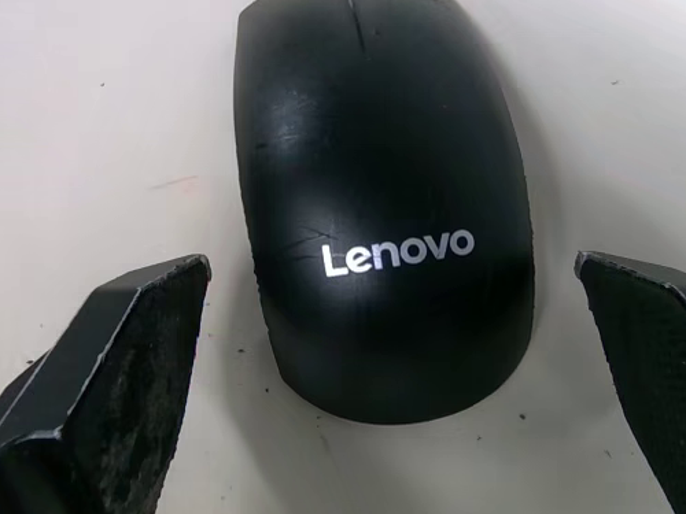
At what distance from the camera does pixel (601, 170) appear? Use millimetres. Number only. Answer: 123
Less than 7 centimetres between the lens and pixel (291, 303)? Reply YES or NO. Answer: NO.
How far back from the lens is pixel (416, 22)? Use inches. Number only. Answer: 4.5
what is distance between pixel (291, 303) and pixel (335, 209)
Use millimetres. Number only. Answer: 18
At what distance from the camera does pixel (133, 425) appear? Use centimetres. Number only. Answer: 6.6
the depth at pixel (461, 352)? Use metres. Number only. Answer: 0.093
